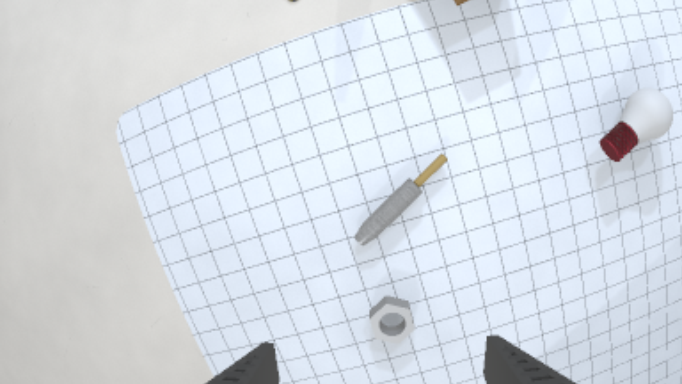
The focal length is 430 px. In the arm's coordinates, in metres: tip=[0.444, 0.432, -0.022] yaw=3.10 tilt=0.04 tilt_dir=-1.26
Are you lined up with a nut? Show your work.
Nut: pixel (396, 329)
Spot straight below the gripper: (380, 288)
Gap right in the picture ≈ 0.008 m
Gap up in the picture ≈ -0.021 m
Picture right, in the arm's axes = (cos(yaw), sin(yaw)) = (cos(3.10), sin(3.10)) = (-0.999, 0.042)
Picture up, in the arm's axes = (-sin(yaw), cos(yaw)) = (-0.042, -0.999)
Move = gap right × picture right + gap up × picture up = 0.008 × (-0.999, 0.042) + (-0.021) × (-0.042, -0.999) = (-0.007, 0.021) m
Target = tip + move = (0.444, 0.432) + (-0.007, 0.021) = (0.437, 0.453) m
Length of the move = √((-0.007)² + 0.021²) = 0.022 m
Lined up (within 0.02 m)? 0.022 ≥ 0.02, so no
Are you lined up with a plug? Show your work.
Plug: pixel (396, 203)
Spot straight below the gripper: (380, 288)
Gap right in the picture ≈ 0.008 m
Gap up in the picture ≈ 0.042 m
Picture right, in the arm's axes = (cos(yaw), sin(yaw)) = (cos(3.10), sin(3.10)) = (-0.999, 0.042)
Picture up, in the arm's axes = (-sin(yaw), cos(yaw)) = (-0.042, -0.999)
Move = gap right × picture right + gap up × picture up = 0.008 × (-0.999, 0.042) + 0.042 × (-0.042, -0.999) = (-0.010, -0.042) m
Target = tip + move = (0.444, 0.432) + (-0.010, -0.042) = (0.434, 0.390) m
Length of the move = √((-0.010)² + (-0.042)²) = 0.043 m
Lined up (within 0.02 m)? 0.043 ≥ 0.02, so no
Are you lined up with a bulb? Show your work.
Bulb: pixel (638, 123)
Spot straight below the gripper: (380, 288)
Gap right in the picture ≈ 0.119 m
Gap up in the picture ≈ 0.078 m
Picture right, in the arm's axes = (cos(yaw), sin(yaw)) = (cos(3.10), sin(3.10)) = (-0.999, 0.042)
Picture up, in the arm's axes = (-sin(yaw), cos(yaw)) = (-0.042, -0.999)
Move = gap right × picture right + gap up × picture up = 0.119 × (-0.999, 0.042) + 0.078 × (-0.042, -0.999) = (-0.122, -0.073) m
Target = tip + move = (0.444, 0.432) + (-0.122, -0.073) = (0.322, 0.359) m
Length of the move = √((-0.122)² + (-0.073)²) = 0.142 m
Lined up (within 0.02 m)? 0.142 ≥ 0.02, so no
